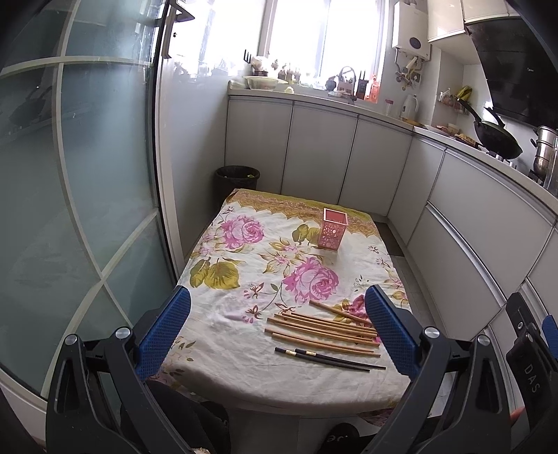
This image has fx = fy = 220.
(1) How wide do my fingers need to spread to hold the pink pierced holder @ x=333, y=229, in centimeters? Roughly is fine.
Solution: Probably around 8 cm.
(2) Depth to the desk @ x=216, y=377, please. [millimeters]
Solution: The desk @ x=216, y=377 sits about 301 mm away.
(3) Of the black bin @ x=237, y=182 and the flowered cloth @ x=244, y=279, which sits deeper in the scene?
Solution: It's the black bin.
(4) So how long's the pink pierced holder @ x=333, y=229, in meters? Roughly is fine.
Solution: I'd put the pink pierced holder @ x=333, y=229 at 0.13 m.
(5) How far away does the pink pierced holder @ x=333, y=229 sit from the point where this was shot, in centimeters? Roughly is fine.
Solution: That's 64 cm.
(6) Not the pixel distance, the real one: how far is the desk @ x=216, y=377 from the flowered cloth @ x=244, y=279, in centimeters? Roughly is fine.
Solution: ~26 cm
